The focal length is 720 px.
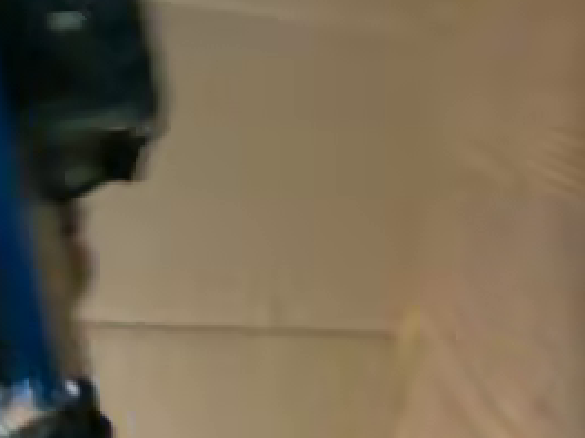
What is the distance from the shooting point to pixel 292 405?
97.6 centimetres

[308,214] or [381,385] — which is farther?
[381,385]

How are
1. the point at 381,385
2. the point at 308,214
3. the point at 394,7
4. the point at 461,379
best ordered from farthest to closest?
the point at 381,385 > the point at 308,214 > the point at 394,7 > the point at 461,379

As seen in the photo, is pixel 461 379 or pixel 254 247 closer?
pixel 461 379

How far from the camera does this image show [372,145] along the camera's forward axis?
0.89 meters

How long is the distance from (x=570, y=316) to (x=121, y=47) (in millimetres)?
343

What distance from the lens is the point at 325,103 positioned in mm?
878

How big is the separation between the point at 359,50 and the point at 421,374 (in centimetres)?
39.6

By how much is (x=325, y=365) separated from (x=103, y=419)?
0.88 m

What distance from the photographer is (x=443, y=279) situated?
2.624ft

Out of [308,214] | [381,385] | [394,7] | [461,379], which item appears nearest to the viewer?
[461,379]

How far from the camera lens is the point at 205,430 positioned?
982 mm

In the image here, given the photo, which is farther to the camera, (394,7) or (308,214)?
(308,214)

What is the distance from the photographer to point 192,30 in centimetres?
86.3

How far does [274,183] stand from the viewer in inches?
35.51

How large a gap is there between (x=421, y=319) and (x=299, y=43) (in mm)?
363

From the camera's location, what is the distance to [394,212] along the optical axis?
0.91 metres

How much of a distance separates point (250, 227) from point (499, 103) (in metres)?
0.38

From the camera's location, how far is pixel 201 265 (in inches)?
36.59

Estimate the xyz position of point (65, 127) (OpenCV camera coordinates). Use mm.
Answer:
(-74, -31, 263)

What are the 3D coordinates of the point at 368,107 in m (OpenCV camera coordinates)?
(0.093, -0.136, 0.877)

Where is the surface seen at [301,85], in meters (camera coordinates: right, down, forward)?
(0.013, -0.160, 0.873)

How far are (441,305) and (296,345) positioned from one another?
0.23 meters
